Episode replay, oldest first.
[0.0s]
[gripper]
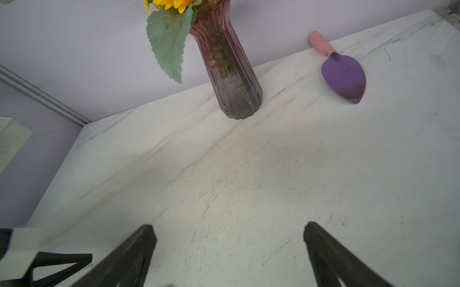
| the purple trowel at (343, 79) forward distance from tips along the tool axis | 9.9 inches |
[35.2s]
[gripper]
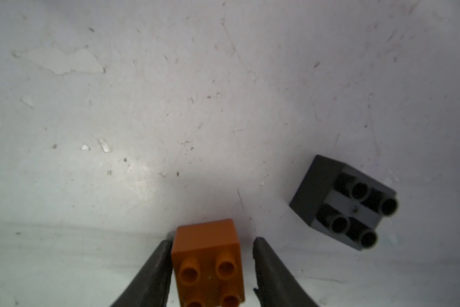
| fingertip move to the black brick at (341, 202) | 2.3 inches to the right / 1.3 inches up / 0.1 inches back |
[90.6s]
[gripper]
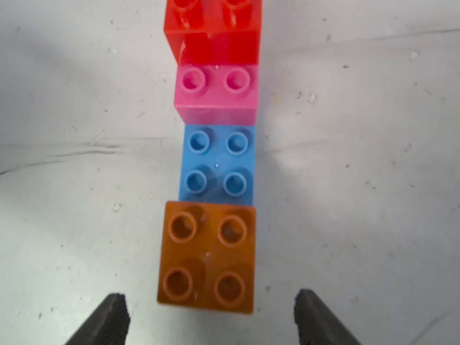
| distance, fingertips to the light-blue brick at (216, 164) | 2.0 inches |
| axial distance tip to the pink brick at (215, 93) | 1.5 inches |
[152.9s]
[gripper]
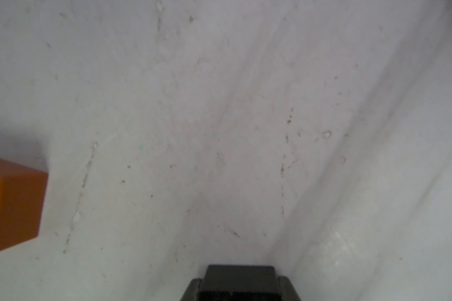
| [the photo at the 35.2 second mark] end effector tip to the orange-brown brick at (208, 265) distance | 0.7 inches |
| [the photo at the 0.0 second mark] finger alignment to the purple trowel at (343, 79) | 8.4 inches to the right / 1.9 inches up |
